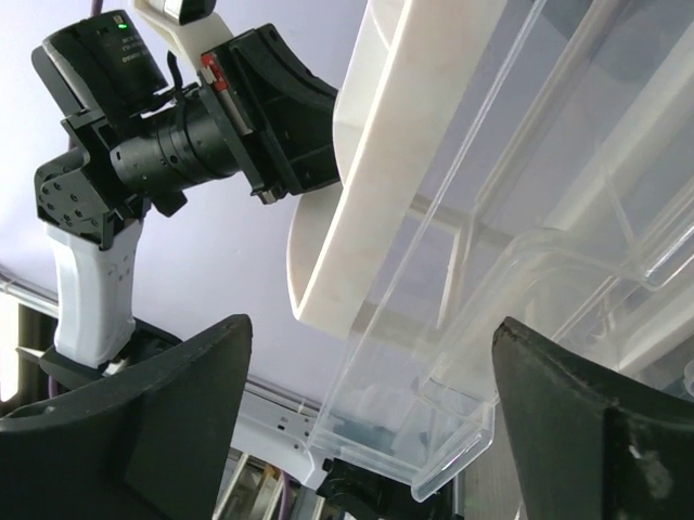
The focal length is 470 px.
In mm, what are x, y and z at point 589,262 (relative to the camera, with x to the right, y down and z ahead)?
(97, 1, 182)

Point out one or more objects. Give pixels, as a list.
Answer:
- pulled-out clear drawer [445,423]

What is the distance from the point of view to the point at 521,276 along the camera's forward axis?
0.195 m

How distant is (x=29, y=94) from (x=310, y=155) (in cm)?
67.2

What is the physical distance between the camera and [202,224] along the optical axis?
0.795 m

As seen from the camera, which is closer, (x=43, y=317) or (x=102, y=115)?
(x=102, y=115)

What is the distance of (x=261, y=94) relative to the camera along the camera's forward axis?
0.295 m

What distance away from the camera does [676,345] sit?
7.55 inches

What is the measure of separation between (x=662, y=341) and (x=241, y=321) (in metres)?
0.175

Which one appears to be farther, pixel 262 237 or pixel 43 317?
pixel 43 317

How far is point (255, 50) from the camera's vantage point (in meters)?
0.286

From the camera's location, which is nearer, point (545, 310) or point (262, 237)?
point (545, 310)

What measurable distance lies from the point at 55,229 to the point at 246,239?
0.402 meters

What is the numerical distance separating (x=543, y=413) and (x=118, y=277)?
0.442 meters

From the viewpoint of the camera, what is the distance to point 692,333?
18.6 centimetres

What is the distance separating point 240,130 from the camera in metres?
0.297

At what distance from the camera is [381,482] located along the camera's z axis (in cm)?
52.1

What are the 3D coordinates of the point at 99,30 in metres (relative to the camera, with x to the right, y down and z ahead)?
(-0.161, -0.149, 0.316)
